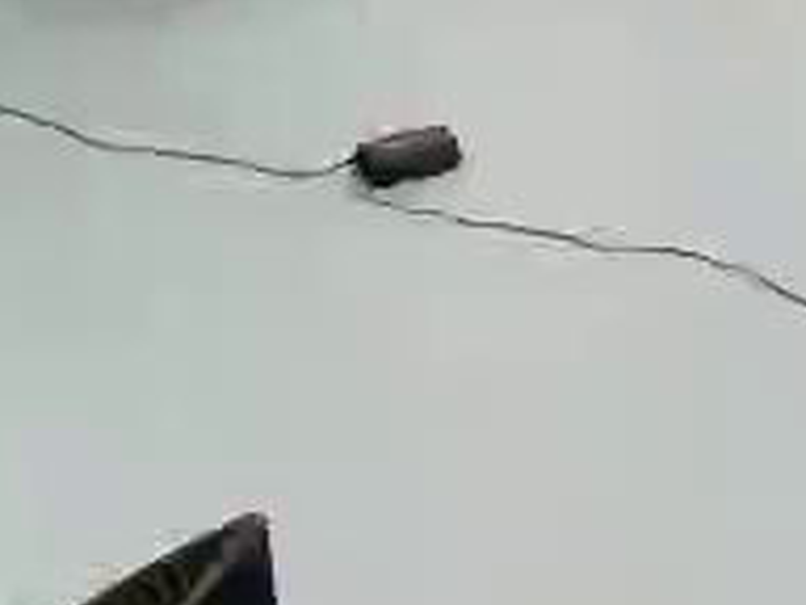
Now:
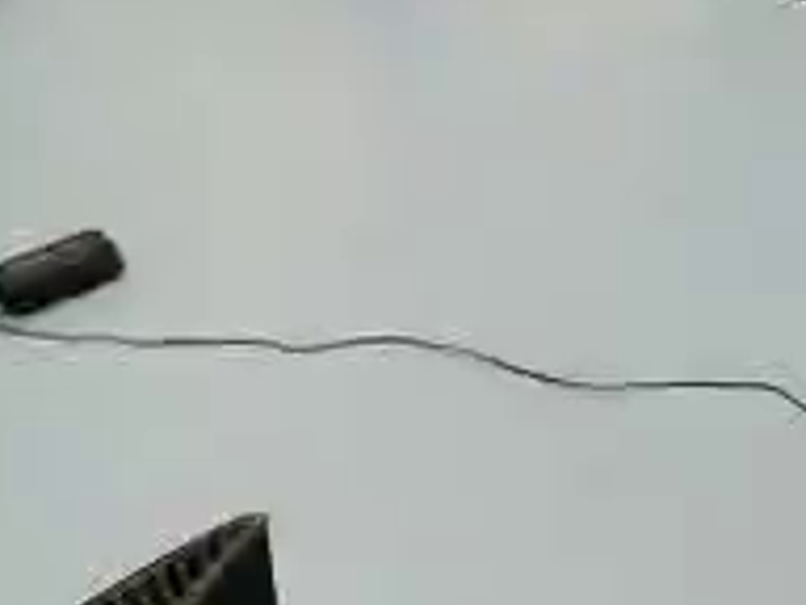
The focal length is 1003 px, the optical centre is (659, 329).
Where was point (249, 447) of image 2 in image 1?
[548, 332]
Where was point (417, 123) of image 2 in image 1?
[714, 76]
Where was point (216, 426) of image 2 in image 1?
[530, 297]
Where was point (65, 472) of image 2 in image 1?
[410, 312]
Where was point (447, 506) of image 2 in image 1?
[719, 393]
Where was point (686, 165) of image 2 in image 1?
out of view
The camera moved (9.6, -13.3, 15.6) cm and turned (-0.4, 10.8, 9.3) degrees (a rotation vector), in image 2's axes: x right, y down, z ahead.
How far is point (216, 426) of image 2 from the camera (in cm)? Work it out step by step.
Match in image 1: (530, 297)
Lens distortion: small
Without the rotation = (530, 297) rotated by (0.4, -10.8, -9.3) degrees = (327, 326)
Shift in x = 327 - 216 = 111 px
Pixels from centre = 327 - 659 = -332 px
Depth = (focal length * move right - pixels from centre * move ahead) / shift = (1003 * 9.6 - (-332) * 15.6) / 111 = (9628.8 - (-5179.2)) / 111 = 14808 / 111 = 133.4 cm
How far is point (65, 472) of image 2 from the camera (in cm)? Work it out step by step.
Match in image 1: (410, 312)
Lens distortion: small
Without the rotation = (410, 312) rotated by (0.4, -10.8, -9.3) degrees = (198, 363)
Shift in x = 198 - 65 = 133 px
Pixels from centre = 198 - 659 = -461 px
Depth = (focal length * move right - pixels from centre * move ahead) / shift = (1003 * 9.6 - (-461) * 15.6) / 133 = (9628.8 - (-7191.6)) / 133 = 16820.4 / 133 = 126.5 cm
